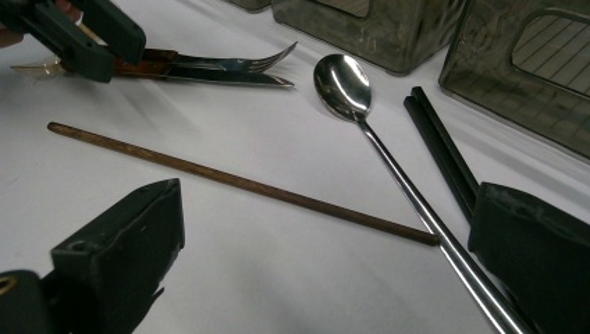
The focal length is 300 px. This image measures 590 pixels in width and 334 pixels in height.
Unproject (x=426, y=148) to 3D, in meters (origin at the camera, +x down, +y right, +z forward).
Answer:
(-0.011, 0.075, 0.172)

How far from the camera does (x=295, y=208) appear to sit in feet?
0.505

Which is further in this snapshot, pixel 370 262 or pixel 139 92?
pixel 139 92

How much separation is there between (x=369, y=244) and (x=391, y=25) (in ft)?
0.473

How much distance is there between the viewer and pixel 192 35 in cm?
28.5

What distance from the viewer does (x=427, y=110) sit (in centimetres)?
18.4

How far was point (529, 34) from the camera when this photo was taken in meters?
0.150

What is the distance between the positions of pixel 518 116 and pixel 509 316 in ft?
0.372

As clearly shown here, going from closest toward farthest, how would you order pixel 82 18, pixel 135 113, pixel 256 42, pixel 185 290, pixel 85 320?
pixel 85 320 < pixel 185 290 < pixel 82 18 < pixel 135 113 < pixel 256 42

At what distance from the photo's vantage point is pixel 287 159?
176 mm

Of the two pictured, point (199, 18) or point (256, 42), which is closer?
point (256, 42)

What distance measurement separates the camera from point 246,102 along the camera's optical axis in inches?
8.35

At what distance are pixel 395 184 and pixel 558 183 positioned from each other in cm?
8.1

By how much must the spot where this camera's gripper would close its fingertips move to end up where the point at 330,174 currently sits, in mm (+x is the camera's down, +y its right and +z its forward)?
(-2, 11, 53)

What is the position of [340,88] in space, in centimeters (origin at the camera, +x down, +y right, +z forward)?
(-5.0, 2.9, 19.3)

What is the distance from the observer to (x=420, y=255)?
13.3 cm

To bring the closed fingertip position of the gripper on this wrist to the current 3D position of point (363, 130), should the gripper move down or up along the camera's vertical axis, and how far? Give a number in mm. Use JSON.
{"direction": "up", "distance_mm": 29}

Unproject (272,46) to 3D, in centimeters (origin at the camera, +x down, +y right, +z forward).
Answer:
(-10.2, -1.9, 25.7)

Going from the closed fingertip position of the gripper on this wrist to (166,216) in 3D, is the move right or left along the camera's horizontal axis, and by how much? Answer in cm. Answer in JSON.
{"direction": "left", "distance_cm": 4.0}

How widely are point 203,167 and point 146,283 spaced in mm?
113

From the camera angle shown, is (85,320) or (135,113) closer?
(85,320)

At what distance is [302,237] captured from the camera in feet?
0.470

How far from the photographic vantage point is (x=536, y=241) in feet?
0.218

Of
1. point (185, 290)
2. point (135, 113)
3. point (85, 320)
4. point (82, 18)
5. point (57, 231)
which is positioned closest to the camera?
point (85, 320)

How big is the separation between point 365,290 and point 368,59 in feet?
0.553

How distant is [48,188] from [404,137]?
0.213 meters

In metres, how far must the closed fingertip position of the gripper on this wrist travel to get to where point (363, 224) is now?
0.045
